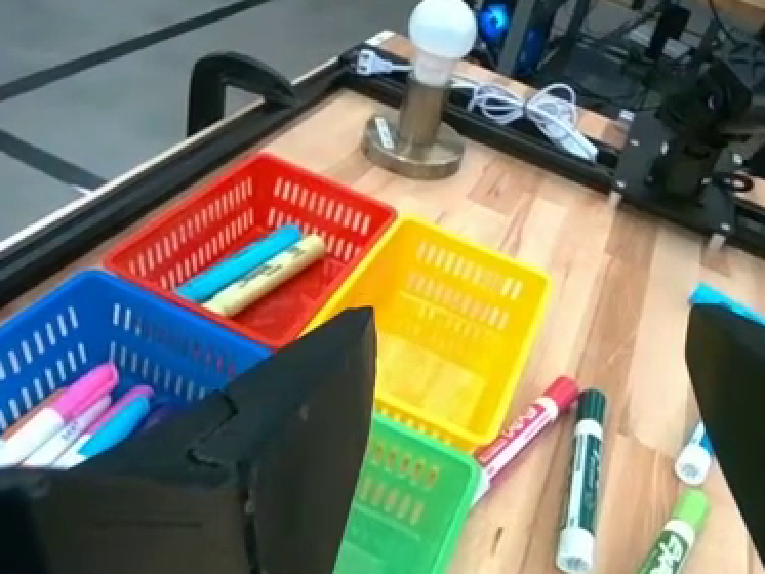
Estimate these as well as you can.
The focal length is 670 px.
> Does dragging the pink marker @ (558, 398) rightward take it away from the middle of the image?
yes
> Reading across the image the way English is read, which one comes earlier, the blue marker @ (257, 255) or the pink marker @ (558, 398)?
the blue marker
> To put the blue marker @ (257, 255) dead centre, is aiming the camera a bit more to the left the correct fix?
yes
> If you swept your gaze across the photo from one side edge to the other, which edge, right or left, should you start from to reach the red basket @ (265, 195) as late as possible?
right
